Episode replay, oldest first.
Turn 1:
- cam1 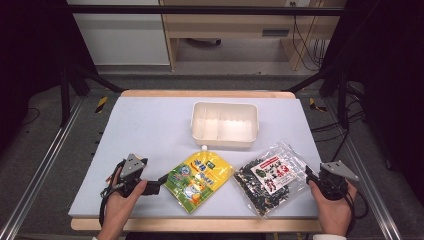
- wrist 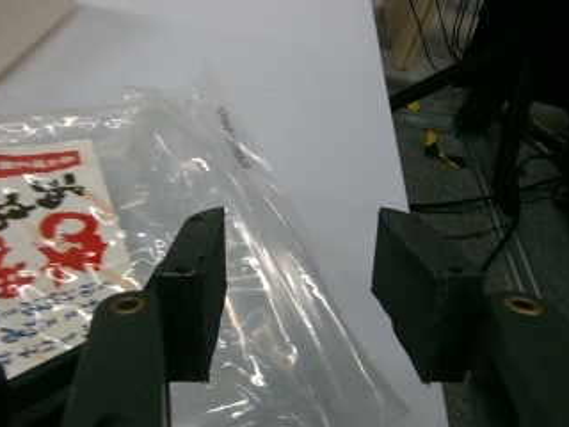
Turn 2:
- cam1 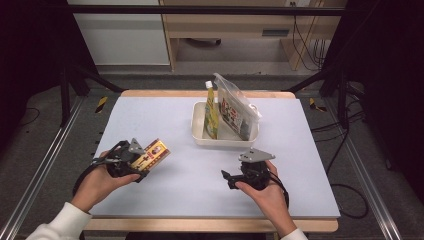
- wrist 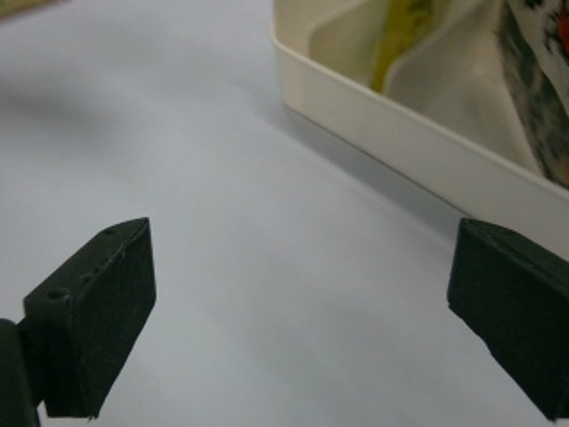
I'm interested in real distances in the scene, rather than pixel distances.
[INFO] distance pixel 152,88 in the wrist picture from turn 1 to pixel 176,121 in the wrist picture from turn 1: 0.04 m
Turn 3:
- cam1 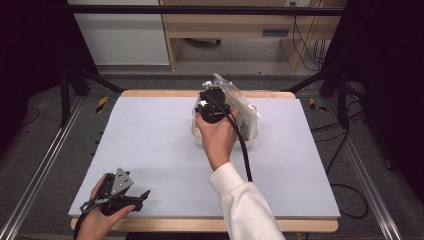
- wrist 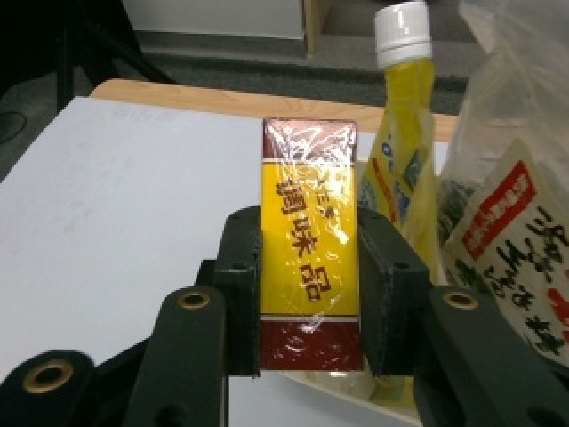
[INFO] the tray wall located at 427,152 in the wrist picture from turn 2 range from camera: 0.19 m
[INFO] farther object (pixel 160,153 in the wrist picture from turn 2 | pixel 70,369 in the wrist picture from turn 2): pixel 160,153 in the wrist picture from turn 2
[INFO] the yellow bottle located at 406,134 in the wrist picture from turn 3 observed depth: 0.16 m
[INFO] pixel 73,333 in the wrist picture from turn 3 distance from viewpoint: 0.31 m
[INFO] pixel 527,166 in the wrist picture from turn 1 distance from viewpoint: 1.28 m
